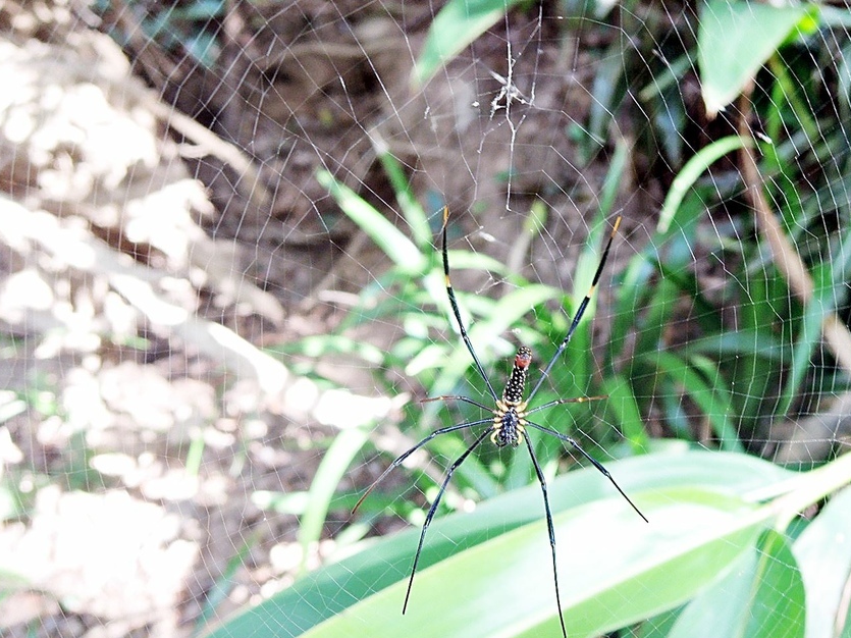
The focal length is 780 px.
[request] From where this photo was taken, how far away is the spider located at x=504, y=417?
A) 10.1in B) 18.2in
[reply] A) 10.1in
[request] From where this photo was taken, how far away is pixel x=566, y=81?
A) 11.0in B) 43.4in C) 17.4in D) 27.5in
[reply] A) 11.0in
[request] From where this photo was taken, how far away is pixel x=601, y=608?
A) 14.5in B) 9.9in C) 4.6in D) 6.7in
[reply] D) 6.7in
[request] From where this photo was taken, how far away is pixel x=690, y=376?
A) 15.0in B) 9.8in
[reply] B) 9.8in
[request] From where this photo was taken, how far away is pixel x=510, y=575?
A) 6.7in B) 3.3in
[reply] A) 6.7in
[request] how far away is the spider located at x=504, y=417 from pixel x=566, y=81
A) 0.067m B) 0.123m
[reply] B) 0.123m
